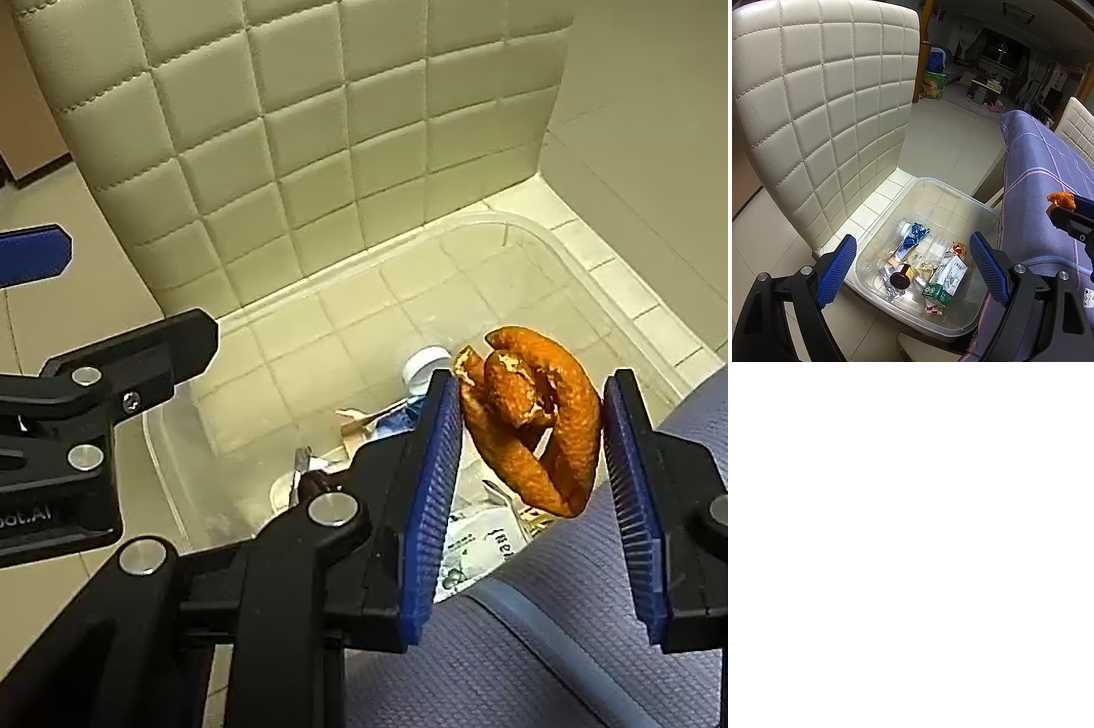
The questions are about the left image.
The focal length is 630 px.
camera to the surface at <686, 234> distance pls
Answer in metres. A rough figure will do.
1.09 metres

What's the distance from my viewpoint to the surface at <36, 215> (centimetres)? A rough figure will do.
126 centimetres

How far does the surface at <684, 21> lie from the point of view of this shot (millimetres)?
1409 millimetres

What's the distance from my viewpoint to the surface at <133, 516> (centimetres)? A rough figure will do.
93 centimetres

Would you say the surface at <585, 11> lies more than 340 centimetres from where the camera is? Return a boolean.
false

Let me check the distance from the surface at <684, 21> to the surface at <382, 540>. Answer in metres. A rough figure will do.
1.86 metres

